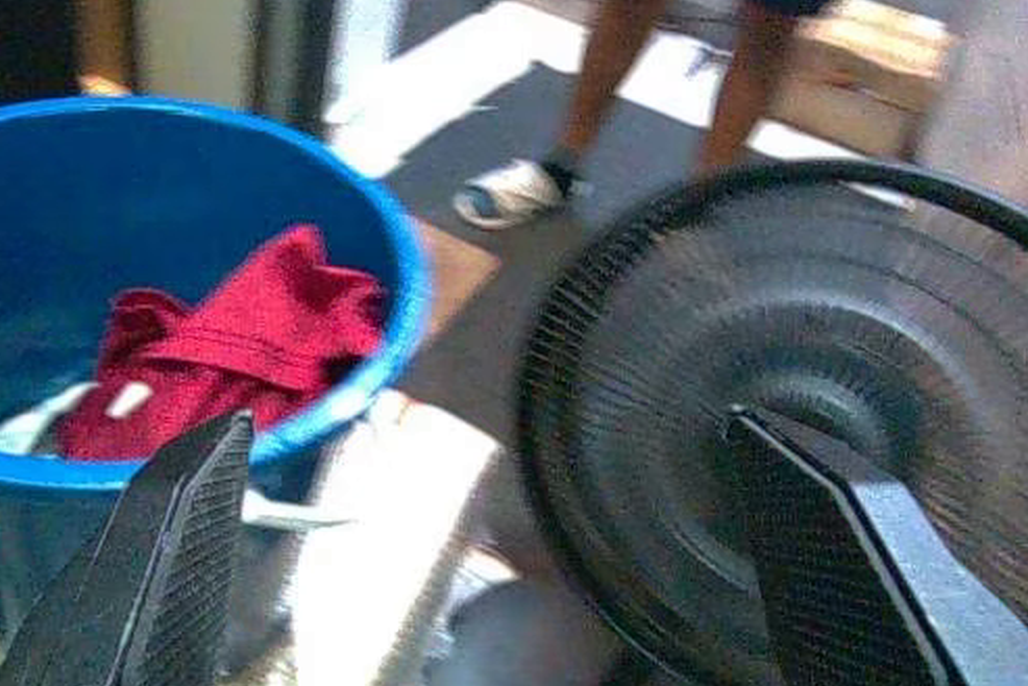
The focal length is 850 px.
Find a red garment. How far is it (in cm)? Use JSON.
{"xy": [288, 322], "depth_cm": 49.2}
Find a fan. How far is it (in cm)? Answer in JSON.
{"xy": [878, 305], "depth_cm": 43.7}
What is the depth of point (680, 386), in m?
0.504
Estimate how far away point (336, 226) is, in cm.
55.1
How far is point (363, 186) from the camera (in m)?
0.527
